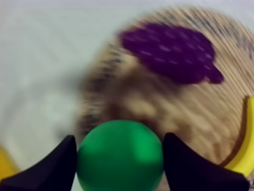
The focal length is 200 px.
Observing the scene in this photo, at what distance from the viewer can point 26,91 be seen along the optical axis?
31.5 cm

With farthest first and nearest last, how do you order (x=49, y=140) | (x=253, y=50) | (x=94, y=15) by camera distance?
1. (x=49, y=140)
2. (x=94, y=15)
3. (x=253, y=50)

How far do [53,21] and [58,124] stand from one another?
17.3 cm

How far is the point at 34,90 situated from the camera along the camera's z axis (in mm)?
311

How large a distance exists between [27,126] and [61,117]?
0.077m

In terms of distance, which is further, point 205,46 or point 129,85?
point 129,85

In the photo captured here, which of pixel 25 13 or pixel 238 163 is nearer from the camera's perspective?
pixel 238 163

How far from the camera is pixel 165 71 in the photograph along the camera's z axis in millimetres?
232

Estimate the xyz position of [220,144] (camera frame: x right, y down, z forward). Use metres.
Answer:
(0.140, 0.071, 0.263)

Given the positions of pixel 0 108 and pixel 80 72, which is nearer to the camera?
pixel 80 72

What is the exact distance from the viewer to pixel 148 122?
28.0 cm

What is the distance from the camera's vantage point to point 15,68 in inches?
12.44

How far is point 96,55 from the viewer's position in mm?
287

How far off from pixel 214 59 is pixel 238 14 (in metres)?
0.104

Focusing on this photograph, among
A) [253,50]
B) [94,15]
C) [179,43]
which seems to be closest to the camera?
[179,43]

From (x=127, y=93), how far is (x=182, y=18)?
0.446 feet

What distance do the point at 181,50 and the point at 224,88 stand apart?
9.7cm

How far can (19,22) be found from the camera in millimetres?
308

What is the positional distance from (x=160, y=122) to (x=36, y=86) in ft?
0.695

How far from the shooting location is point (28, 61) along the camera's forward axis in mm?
310

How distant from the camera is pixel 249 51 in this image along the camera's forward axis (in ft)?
0.793

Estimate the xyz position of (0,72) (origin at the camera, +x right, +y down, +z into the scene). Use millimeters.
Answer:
(-245, -45, 323)

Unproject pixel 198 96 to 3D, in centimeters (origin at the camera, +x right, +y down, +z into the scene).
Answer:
(10.0, 0.2, 26.5)
